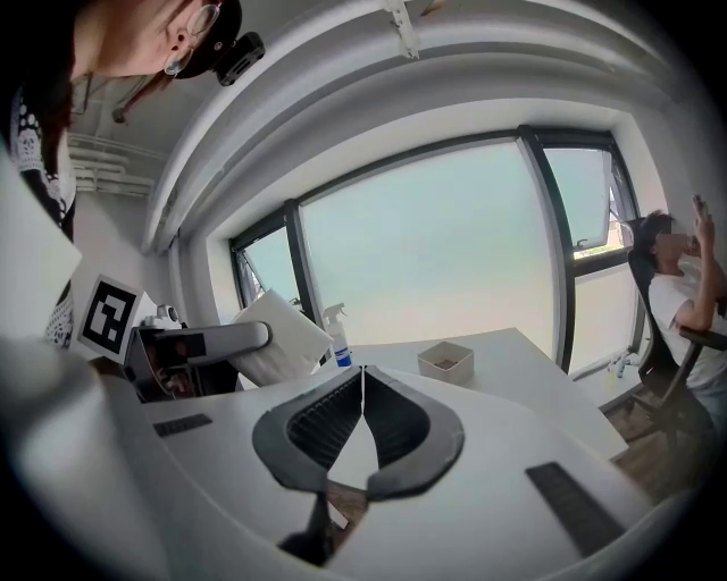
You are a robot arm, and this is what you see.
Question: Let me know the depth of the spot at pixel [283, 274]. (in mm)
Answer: Roughly 1460 mm

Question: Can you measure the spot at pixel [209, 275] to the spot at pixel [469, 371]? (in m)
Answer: Roughly 1.964 m

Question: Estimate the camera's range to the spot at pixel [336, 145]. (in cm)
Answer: Roughly 71.1 cm

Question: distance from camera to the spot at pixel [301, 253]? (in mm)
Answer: Roughly 1167 mm

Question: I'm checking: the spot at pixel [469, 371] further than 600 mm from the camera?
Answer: No

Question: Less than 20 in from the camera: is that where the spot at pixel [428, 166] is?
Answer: No

